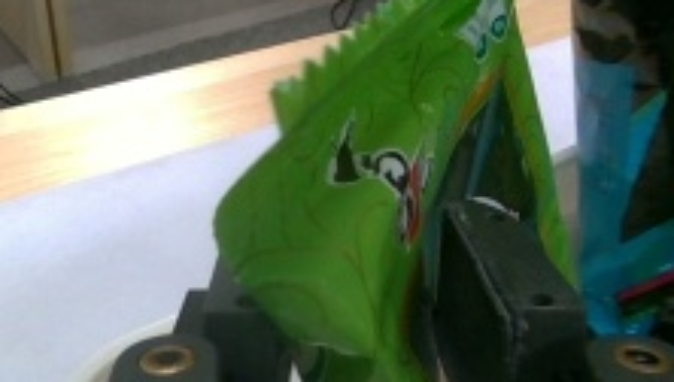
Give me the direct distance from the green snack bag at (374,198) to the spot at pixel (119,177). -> Approx. 0.189 m.
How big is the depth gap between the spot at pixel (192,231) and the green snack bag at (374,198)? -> Approx. 0.151 m.
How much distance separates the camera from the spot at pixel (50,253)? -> Approx. 0.216 m.
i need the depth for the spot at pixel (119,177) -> Approx. 0.250 m.
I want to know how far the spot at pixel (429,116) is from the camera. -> Approx. 0.093 m.
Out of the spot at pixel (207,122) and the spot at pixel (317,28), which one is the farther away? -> The spot at pixel (317,28).
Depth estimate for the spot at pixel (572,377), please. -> Approx. 0.074 m.
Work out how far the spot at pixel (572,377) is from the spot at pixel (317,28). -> Approx. 1.764 m.
